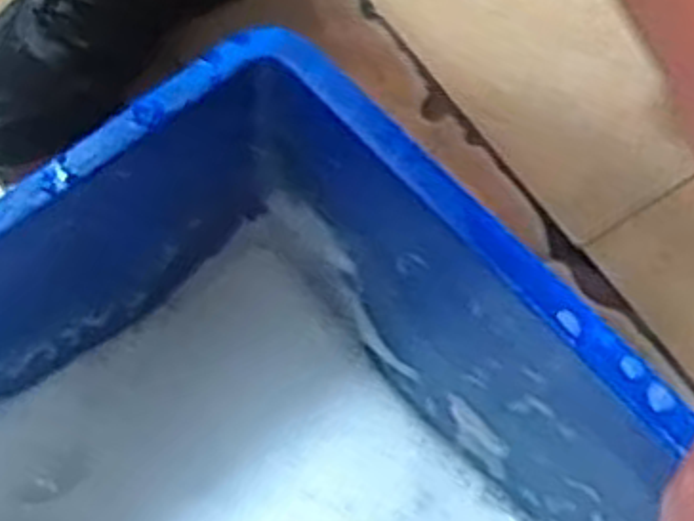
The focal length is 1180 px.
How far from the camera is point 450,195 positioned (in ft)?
1.736

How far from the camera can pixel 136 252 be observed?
0.608m

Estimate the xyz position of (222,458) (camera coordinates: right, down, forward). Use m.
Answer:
(-0.069, 0.109, 0.656)

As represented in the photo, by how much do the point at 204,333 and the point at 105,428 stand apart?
0.257ft

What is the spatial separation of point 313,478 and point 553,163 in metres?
0.286

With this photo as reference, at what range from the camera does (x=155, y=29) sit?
78.8cm

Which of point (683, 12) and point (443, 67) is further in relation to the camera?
point (443, 67)

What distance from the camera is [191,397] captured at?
665mm

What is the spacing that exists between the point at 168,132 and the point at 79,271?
0.094 metres

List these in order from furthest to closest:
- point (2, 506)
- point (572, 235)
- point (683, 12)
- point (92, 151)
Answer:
point (572, 235) > point (2, 506) > point (92, 151) > point (683, 12)

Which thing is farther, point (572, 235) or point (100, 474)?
point (572, 235)

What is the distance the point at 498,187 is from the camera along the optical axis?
792 mm

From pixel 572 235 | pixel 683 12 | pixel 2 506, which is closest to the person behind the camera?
pixel 683 12

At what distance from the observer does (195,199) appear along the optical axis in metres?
0.610

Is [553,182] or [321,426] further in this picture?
[553,182]

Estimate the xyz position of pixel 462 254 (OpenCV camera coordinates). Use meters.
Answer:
(0.051, -0.003, 0.540)

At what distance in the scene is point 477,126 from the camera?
0.806 m

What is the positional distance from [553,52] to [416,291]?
0.324 meters

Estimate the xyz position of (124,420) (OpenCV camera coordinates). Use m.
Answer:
(-0.123, 0.089, 0.655)

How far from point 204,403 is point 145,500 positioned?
6.3cm

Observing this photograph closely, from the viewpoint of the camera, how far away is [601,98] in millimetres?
841

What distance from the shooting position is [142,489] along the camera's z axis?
642mm

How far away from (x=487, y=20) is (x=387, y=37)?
6.9 centimetres
